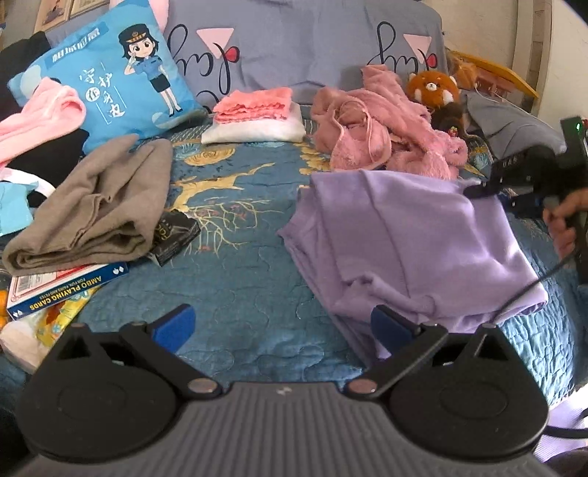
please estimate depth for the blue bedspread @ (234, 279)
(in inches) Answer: 10.5 inches.
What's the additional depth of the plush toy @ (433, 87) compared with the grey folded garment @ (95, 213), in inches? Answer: 10.9 inches.
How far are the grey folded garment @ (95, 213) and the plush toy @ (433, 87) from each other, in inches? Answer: 30.3 inches.
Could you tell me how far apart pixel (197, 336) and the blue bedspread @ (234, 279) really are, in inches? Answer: 2.8 inches.
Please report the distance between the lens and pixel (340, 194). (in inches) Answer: 11.0 inches.
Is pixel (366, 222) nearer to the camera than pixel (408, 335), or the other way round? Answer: Pixel (408, 335).
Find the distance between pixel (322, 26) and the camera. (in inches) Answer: 22.8 inches.
